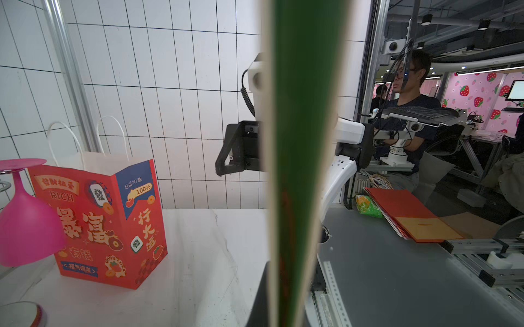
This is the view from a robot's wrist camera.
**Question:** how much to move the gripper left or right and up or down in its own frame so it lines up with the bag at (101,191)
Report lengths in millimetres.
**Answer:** It's 332 millimetres left and 118 millimetres down in the gripper's frame.

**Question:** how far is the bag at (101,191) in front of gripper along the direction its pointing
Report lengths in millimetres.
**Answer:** Something like 235 millimetres.

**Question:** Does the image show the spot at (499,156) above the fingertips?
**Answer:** Yes.

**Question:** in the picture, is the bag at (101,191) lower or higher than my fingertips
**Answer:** The bag at (101,191) is higher in the picture.

